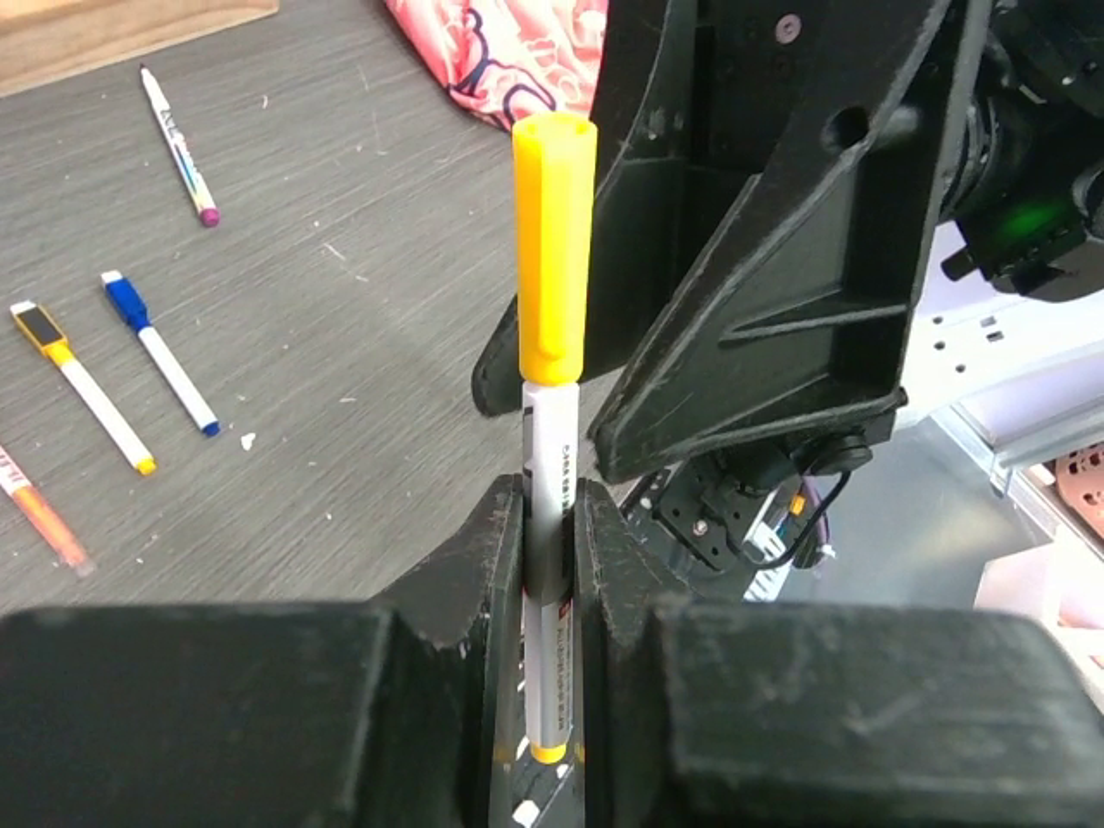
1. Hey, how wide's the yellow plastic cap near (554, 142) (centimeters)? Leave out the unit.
1.1
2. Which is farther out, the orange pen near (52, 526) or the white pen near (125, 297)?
white pen
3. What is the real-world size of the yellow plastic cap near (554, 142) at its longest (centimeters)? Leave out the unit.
4.2
